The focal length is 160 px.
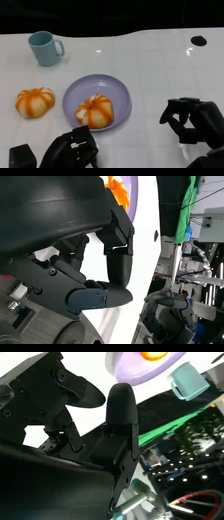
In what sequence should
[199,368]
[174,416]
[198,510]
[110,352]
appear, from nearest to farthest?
1. [110,352]
2. [199,368]
3. [174,416]
4. [198,510]

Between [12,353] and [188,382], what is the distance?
448mm

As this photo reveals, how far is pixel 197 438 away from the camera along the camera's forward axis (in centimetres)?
397.6

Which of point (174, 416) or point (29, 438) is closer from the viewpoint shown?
point (29, 438)

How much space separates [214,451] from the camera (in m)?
3.962

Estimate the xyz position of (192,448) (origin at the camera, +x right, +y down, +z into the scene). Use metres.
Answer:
(2.012, 0.327, 3.997)

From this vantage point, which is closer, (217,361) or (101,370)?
(101,370)

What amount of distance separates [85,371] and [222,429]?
4.303 meters

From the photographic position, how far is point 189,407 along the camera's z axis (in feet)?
3.330

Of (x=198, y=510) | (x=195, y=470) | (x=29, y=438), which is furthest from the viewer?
(x=195, y=470)

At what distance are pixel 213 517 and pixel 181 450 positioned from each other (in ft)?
5.159

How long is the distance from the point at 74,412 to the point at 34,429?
0.328ft

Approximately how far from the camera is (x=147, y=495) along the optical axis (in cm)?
135.6

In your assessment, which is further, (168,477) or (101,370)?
(168,477)

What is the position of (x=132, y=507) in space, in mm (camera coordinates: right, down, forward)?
(153, 549, 1246)

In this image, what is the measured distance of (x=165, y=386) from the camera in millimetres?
589

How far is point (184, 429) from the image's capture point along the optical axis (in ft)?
13.523

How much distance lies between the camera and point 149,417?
970 mm

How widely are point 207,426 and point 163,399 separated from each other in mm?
3476

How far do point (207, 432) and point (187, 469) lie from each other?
3.918ft

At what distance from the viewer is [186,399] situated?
1.647 feet

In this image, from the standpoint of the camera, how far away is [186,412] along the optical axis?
1007mm

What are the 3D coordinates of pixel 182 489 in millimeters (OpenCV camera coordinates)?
(1963, 1508, 4495)
